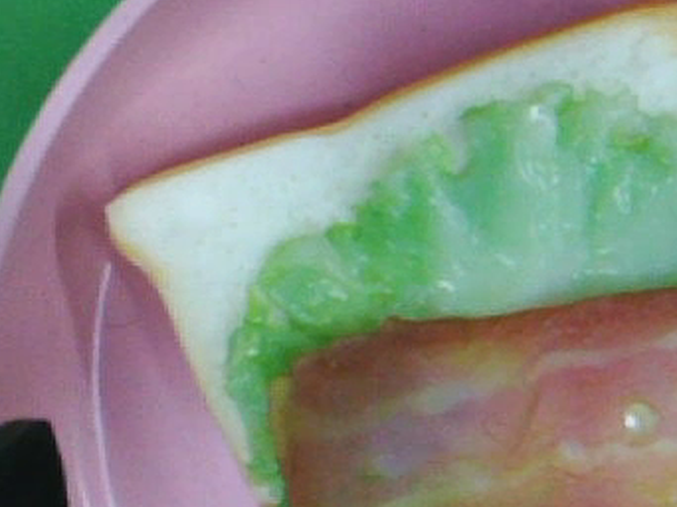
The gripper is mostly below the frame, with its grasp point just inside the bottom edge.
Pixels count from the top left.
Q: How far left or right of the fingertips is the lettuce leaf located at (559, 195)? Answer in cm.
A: 1.8 to the right
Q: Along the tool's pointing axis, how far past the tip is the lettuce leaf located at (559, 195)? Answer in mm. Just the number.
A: 53
